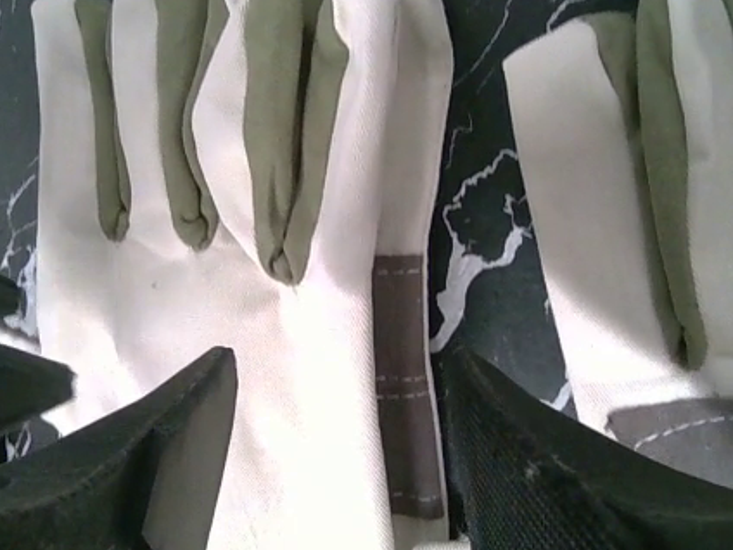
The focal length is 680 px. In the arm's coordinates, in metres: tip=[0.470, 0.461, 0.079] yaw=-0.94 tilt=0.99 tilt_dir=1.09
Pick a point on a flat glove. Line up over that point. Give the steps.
Flat glove: pixel (268, 248)
Going straight down, the gripper lands at: (435, 341)
Gap right in the picture ~ -0.038 m
Gap up in the picture ~ 0.026 m
Picture right, in the arm's axes = (cos(yaw), sin(yaw)) = (cos(-0.94), sin(-0.94)) = (0.590, -0.808)
Picture up, in the arm's axes = (-sin(yaw), cos(yaw)) = (0.808, 0.590)
Move = gap right * picture right + gap up * picture up = -0.038 * (0.590, -0.808) + 0.026 * (0.808, 0.590) = (-0.001, 0.046) m
Target = tip + move = (0.470, 0.461) + (-0.001, 0.046) = (0.469, 0.507) m
Length of the move = sqrt((-0.001)**2 + 0.046**2) = 0.046 m
Lined up before the move (within 0.02 m)? 0.046 >= 0.02, so no
